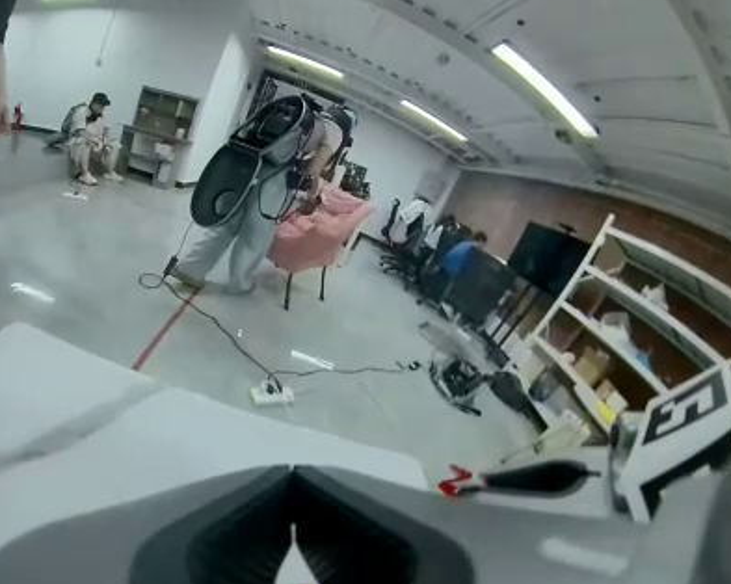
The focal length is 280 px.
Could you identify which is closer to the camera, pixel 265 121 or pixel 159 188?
pixel 265 121

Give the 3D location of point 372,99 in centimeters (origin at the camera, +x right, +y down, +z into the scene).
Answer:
(29.6, -361.3, 493.4)

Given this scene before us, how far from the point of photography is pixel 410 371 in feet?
6.547

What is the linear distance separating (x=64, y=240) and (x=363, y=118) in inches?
207.97

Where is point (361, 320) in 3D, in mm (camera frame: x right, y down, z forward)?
(-26, 234, 2317)

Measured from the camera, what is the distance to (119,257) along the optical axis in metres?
1.346

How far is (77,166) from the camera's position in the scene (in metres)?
1.964

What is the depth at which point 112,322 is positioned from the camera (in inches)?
36.26

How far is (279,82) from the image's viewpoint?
511.1 centimetres

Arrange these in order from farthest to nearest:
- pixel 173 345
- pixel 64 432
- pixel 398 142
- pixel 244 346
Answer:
pixel 398 142
pixel 244 346
pixel 173 345
pixel 64 432

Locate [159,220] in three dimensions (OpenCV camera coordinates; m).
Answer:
(-1.847, -0.728, 2.112)

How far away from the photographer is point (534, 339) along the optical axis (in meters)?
2.736

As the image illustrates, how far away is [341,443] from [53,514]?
0.535 meters

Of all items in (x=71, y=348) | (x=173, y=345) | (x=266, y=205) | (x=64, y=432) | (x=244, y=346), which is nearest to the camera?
(x=64, y=432)

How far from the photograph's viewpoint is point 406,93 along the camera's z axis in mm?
4241

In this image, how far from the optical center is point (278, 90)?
518.6 centimetres

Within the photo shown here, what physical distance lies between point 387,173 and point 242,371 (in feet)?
17.280

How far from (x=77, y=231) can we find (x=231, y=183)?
1300 millimetres

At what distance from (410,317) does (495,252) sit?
94.87 inches

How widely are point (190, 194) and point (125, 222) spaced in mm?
1784

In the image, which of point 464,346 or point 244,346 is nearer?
point 244,346

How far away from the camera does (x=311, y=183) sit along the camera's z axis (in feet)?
5.098

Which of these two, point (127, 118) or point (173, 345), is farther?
point (127, 118)
